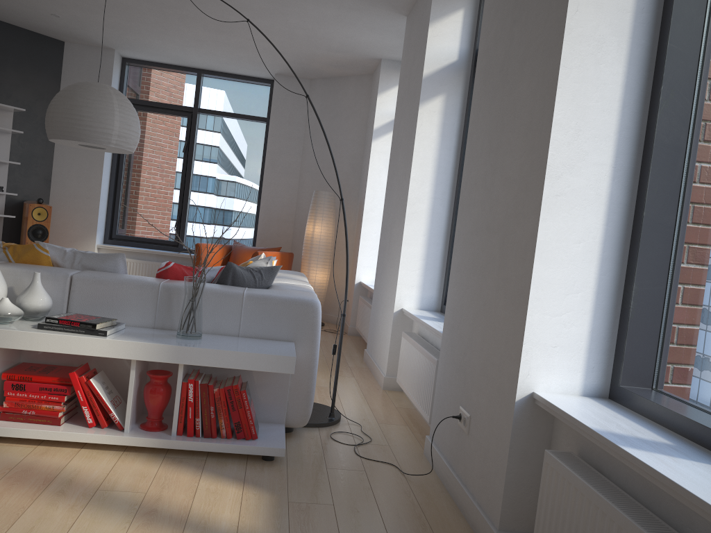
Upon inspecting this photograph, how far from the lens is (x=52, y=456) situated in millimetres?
2579

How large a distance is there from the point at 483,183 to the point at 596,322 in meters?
0.86

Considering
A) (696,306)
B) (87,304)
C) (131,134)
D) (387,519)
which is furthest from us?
(131,134)

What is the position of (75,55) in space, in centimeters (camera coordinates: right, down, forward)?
(-340, -256, 748)

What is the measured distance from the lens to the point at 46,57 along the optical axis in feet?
24.0

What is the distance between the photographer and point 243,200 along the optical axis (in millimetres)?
8278

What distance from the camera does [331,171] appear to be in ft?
24.8

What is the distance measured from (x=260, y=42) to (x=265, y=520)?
547 cm

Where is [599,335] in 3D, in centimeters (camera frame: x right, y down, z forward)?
(86, 24, 216)

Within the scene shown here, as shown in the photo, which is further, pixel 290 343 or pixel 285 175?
pixel 285 175

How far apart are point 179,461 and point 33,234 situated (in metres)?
5.36

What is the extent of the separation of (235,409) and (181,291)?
662 mm

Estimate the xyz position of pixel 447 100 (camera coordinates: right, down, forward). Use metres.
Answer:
(0.65, -1.18, 4.37)

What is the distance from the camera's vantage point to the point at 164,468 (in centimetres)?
259

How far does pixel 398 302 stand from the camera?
14.5 ft

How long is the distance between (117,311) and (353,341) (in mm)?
3552

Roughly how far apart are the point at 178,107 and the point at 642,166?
6986 mm

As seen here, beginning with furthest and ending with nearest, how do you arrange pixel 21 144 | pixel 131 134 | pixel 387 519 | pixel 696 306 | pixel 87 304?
1. pixel 21 144
2. pixel 131 134
3. pixel 87 304
4. pixel 387 519
5. pixel 696 306

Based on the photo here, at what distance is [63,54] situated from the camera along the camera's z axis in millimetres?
7455

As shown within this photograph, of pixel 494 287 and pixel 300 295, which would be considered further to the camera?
pixel 300 295

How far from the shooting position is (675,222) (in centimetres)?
211

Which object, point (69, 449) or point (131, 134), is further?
point (131, 134)

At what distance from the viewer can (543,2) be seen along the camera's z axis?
230cm
